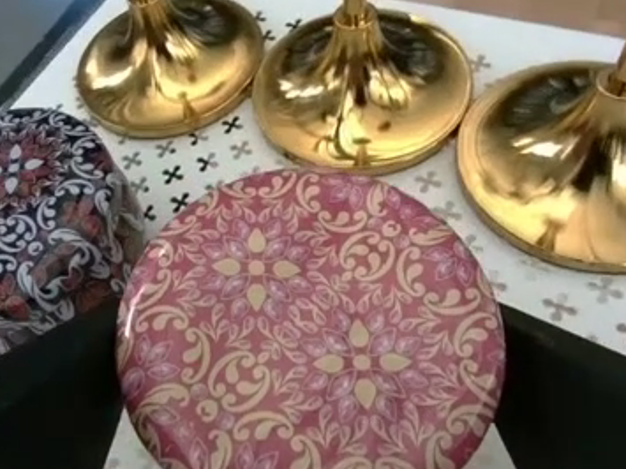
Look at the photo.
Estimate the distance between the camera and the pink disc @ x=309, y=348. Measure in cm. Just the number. 8.1
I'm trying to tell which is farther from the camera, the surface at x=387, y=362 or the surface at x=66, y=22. surface at x=66, y=22
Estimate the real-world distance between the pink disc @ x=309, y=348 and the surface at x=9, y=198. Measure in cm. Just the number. 8.2
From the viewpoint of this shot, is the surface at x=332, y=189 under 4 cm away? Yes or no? No.
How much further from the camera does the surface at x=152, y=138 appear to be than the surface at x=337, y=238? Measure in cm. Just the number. 9.3
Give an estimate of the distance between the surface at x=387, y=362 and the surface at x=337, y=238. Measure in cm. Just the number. 2.0
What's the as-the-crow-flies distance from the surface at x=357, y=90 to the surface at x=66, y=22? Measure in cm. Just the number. 188.4
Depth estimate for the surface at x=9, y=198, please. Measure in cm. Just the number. 12.1
